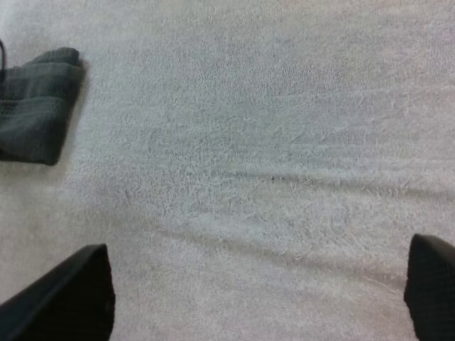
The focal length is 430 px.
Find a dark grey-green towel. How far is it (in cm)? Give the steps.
Position in the image: (38, 90)
Edges: (33, 162), (44, 53)
Span in the image = √((44 - 33)² + (162 - 53)²) = 110 px
Actual span ≈ 15.4 cm
Distance from the camera = focal length × actual span / span in the image = 430 × 15.4 / 110 = 60.2 cm
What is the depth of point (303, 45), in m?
0.444
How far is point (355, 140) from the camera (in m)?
0.391
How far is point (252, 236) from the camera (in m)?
0.407
